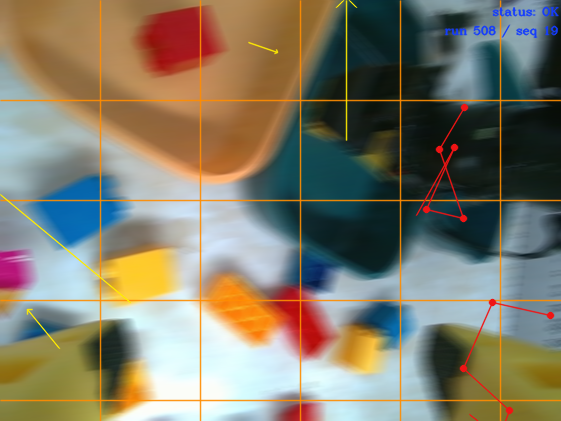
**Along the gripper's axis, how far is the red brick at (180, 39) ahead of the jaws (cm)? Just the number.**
18.7

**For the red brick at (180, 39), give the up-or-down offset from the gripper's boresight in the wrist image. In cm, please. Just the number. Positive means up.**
+7.6

